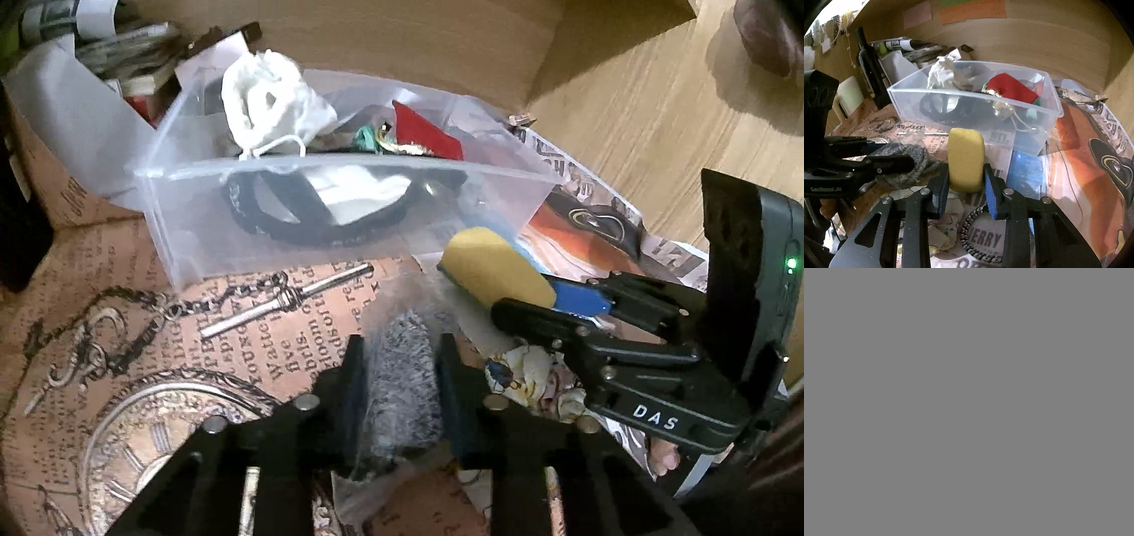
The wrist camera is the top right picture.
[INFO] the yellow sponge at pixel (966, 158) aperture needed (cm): 3.2
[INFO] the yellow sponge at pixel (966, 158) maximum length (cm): 6.0
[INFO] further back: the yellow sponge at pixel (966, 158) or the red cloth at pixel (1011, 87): red cloth
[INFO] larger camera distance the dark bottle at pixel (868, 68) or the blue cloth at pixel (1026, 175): dark bottle
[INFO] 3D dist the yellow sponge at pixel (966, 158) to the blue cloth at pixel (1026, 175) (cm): 7.7
